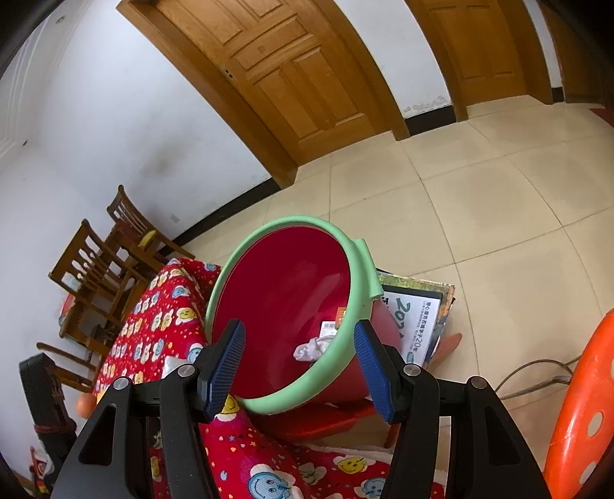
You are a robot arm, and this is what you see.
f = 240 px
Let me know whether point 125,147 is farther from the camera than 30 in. Yes.
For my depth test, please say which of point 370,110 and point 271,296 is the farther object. point 370,110
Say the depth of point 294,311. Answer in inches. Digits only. 17.4
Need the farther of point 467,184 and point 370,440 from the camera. point 467,184
